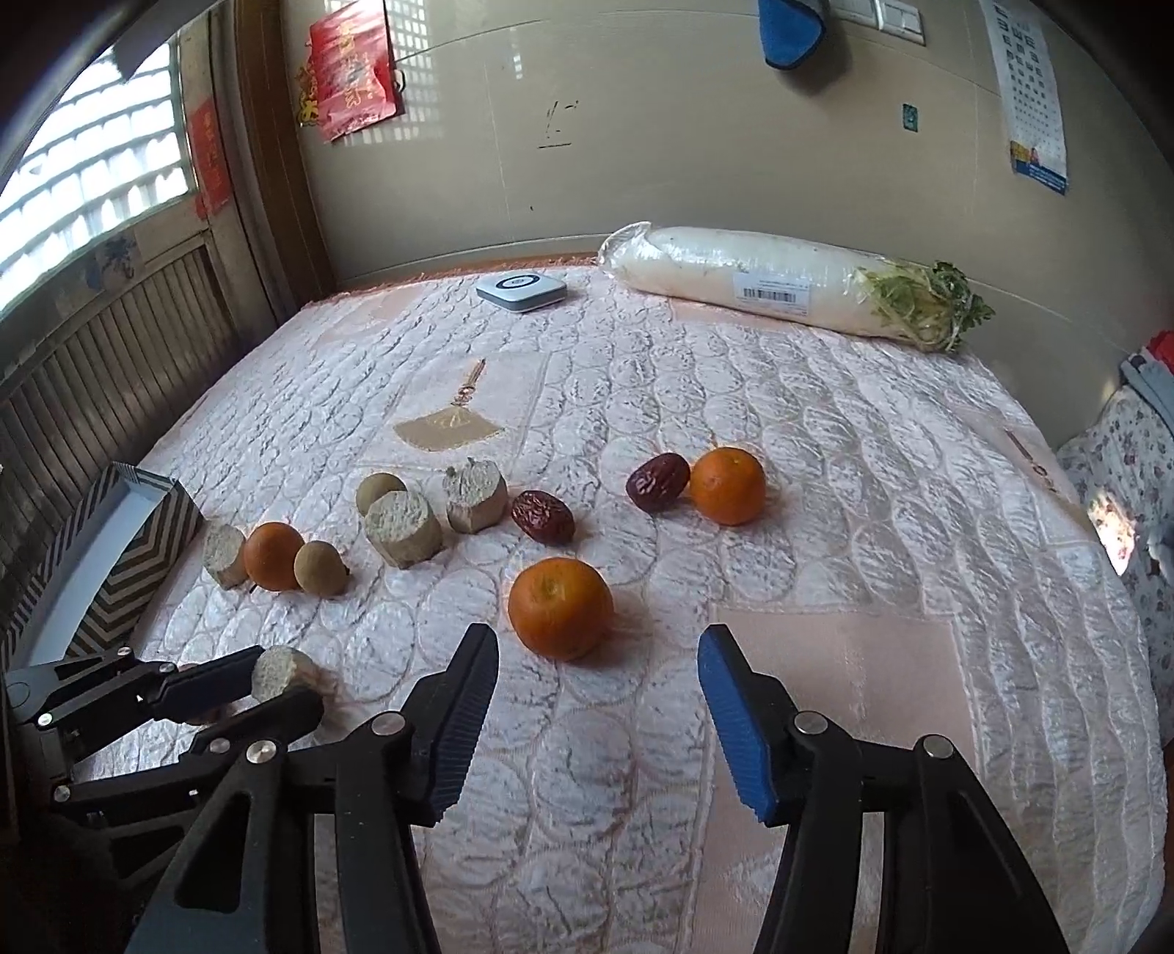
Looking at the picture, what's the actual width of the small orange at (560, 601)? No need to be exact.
3 cm.
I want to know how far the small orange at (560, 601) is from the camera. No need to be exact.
14 cm.
